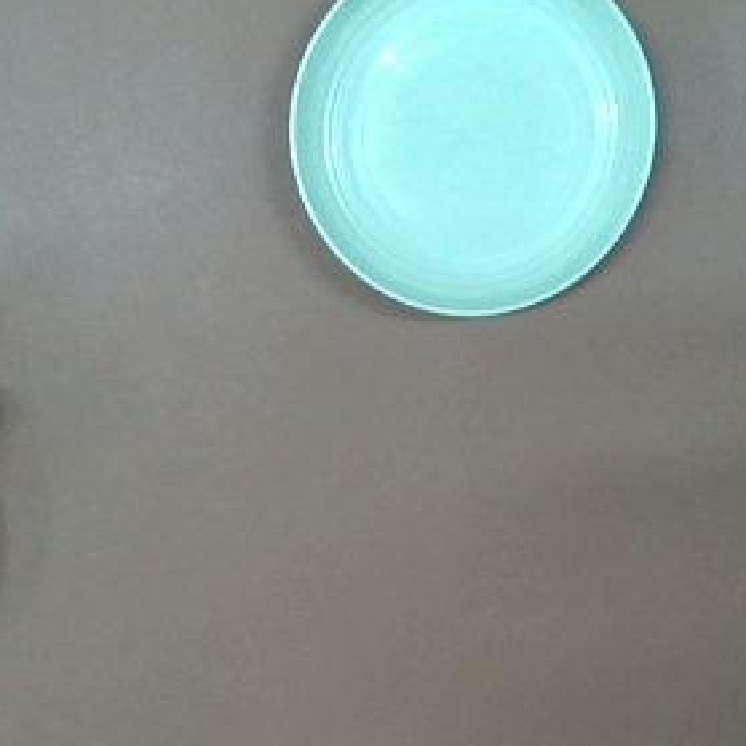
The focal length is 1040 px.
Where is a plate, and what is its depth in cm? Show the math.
Location: (471, 97)
Endpoints: (290, 125), (656, 125)
Size in pixels = 656 - 290 = 366 px
Actual size ~ 20.0 cm
Distance = focal length * actual size / size in pixels = 1040 * 20.0 / 366 = 56.8 cm
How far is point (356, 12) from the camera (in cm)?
55.6
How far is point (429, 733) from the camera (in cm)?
66.0
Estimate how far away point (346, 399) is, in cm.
61.6
